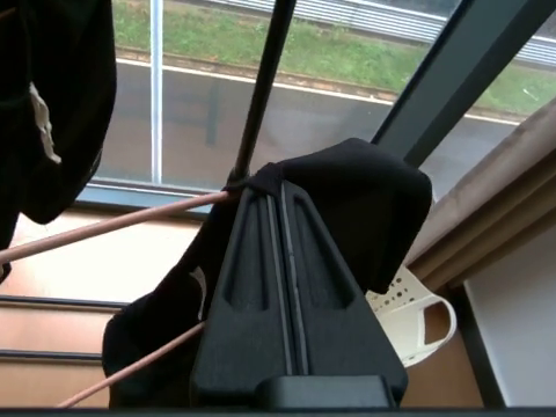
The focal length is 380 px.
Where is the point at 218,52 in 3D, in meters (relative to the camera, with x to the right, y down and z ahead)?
(-0.163, -0.426, 1.014)

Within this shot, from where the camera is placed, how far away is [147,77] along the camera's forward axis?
1.053 metres

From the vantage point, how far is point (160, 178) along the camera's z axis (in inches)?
56.51

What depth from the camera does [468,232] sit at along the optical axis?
113.3 centimetres

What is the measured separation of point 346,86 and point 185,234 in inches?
32.06

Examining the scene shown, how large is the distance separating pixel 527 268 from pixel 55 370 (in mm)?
1485

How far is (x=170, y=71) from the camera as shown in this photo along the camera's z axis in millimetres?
1051

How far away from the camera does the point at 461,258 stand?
1260mm

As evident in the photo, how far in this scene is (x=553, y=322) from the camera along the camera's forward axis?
114.2 cm

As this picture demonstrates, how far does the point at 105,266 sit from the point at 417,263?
1083mm

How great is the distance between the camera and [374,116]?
4.049 feet

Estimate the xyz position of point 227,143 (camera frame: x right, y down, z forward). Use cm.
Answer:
(-17.7, -22.9, 130.2)

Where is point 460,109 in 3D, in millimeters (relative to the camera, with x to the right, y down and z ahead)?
(437, -239, 939)

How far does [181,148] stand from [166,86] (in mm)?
266

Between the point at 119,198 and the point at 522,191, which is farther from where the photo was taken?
the point at 119,198

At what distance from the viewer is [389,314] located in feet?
4.008

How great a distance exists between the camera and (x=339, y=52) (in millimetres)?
1029

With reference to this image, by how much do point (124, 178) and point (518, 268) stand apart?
1419 mm

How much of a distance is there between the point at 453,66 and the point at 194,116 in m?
0.740
